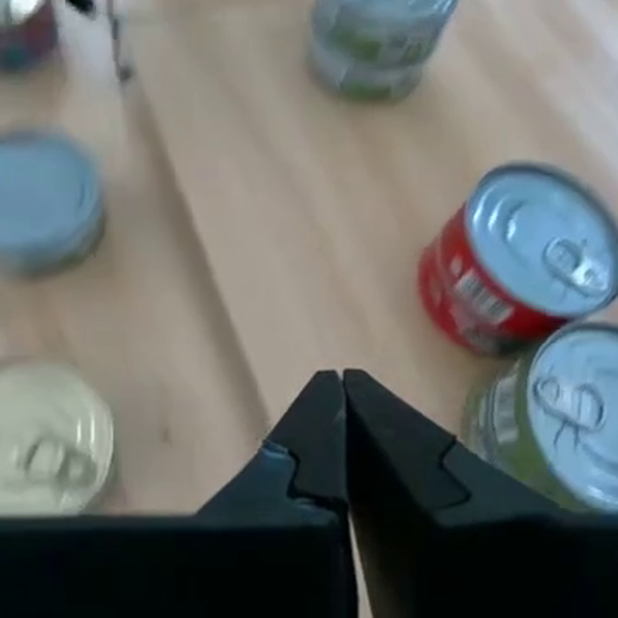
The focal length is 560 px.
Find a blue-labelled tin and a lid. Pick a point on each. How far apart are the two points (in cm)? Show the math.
Blue-labelled tin: pixel (23, 182), depth ~ 32.6 cm
Lid: pixel (543, 229), depth ~ 27.4 cm
Gap across the image ~ 28.2 cm
Depth gap = 32.6 - 27.4 = 5.2 cm
Distance = sqrt(gap across the image**2 + depth gap**2) = sqrt(28.2**2 + 5.2**2) = 28.7 cm
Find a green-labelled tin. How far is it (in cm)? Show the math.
Position in the image: (381, 33)
Edge pixels: (316, 34), (440, 34)
Apparent size = 440 - 316 = 124 px
Real size ~ 7.6 cm
Distance = focal length * real size / apparent size = 560 * 7.6 / 124 = 34.3 cm
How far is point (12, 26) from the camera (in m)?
0.361
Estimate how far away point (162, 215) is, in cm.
36.9
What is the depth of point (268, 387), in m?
0.293
